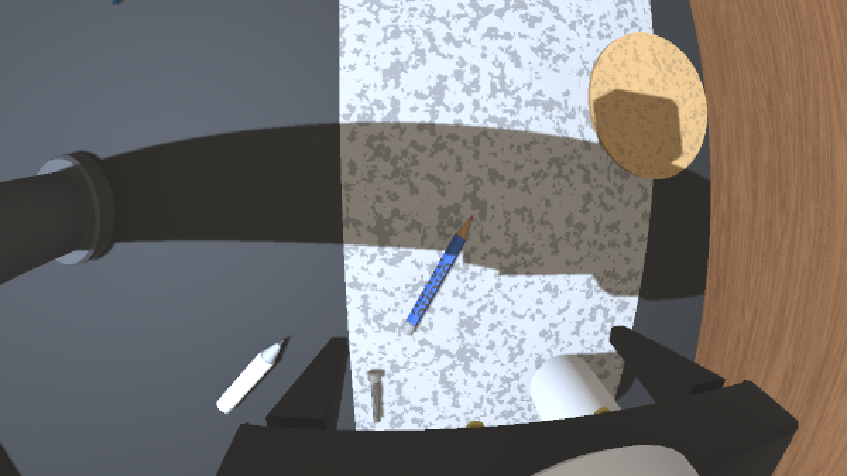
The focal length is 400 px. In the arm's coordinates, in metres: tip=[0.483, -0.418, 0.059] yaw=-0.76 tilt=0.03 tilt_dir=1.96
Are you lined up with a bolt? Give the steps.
Bolt: at (374, 380)
Going straight down, the gripper lands at: (454, 258)
Gap right in the picture ≈ -0.054 m
Gap up in the picture ≈ -0.087 m
Picture right, in the arm's axes = (cos(yaw), sin(yaw)) = (cos(-0.76), sin(-0.76)) = (0.725, -0.689)
Picture up, in the arm's axes = (-sin(yaw), cos(yaw)) = (0.689, 0.725)
Move = gap right · picture right + gap up · picture up = -0.054 · (0.725, -0.689) + (-0.087) · (0.689, 0.725) = (-0.099, -0.026) m
New position = tip + move = (0.483, -0.418) + (-0.099, -0.026) = (0.384, -0.444) m
Distance to move = √((-0.099)² + (-0.026)²) = 0.102 m
Lined up (within 0.02 m)? 0.102 ≥ 0.02, so no
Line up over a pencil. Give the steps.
Pencil: at (436, 278)
Going straight down, the gripper lands at: (454, 258)
Gap right in the picture ≈ -0.012 m
Gap up in the picture ≈ -0.011 m
Picture right, in the arm's axes = (cos(yaw), sin(yaw)) = (cos(-0.76), sin(-0.76)) = (0.725, -0.689)
Picture up, in the arm's axes = (-sin(yaw), cos(yaw)) = (0.689, 0.725)
Move = gap right · picture right + gap up · picture up = -0.012 · (0.725, -0.689) + (-0.011) · (0.689, 0.725) = (-0.016, 0.000) m
New position = tip + move = (0.483, -0.418) + (-0.016, 0.000) = (0.467, -0.418) m
Distance to move = √((-0.016)² + 0.000²) = 0.016 m
Already lined up (within 0.02 m)? 0.016 < 0.02, so yes
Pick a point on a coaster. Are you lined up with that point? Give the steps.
Coaster: at (647, 106)
Going straight down, the gripper lands at: (454, 258)
Gap right in the picture ≈ 0.133 m
Gap up in the picture ≈ 0.108 m
Picture right, in the arm's axes = (cos(yaw), sin(yaw)) = (cos(-0.76), sin(-0.76)) = (0.725, -0.689)
Picture up, in the arm's axes = (-sin(yaw), cos(yaw)) = (0.689, 0.725)
Move = gap right · picture right + gap up · picture up = 0.133 · (0.725, -0.689) + 0.108 · (0.689, 0.725) = (0.171, -0.013) m
New position = tip + move = (0.483, -0.418) + (0.171, -0.013) = (0.654, -0.431) m
Distance to move = √(0.171² + (-0.013)²) = 0.171 m
Lined up (within 0.02 m)? 0.171 ≥ 0.02, so no
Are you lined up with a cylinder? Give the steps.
Cylinder: at (568, 389)
Going straight down, the gripper lands at: (454, 258)
Gap right in the picture ≈ 0.076 m
Gap up in the picture ≈ -0.078 m
Picture right, in the arm's axes = (cos(yaw), sin(yaw)) = (cos(-0.76), sin(-0.76)) = (0.725, -0.689)
Picture up, in the arm's axes = (-sin(yaw), cos(yaw)) = (0.689, 0.725)
Move = gap right · picture right + gap up · picture up = 0.076 · (0.725, -0.689) + (-0.078) · (0.689, 0.725) = (0.001, -0.109) m
New position = tip + move = (0.483, -0.418) + (0.001, -0.109) = (0.484, -0.527) m
Distance to move = √(0.001² + (-0.109)²) = 0.109 m
Lined up (within 0.02 m)? 0.109 ≥ 0.02, so no
